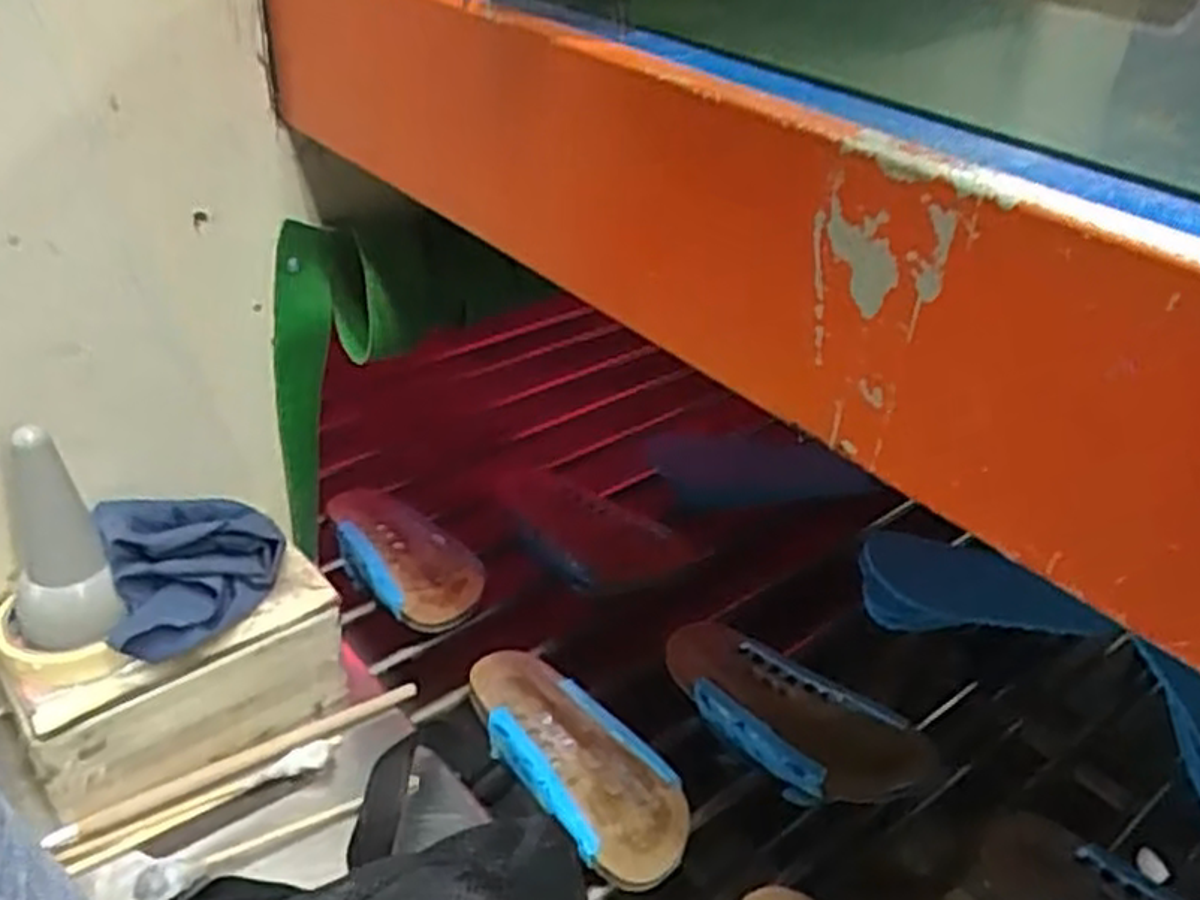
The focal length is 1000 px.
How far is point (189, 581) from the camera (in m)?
0.616
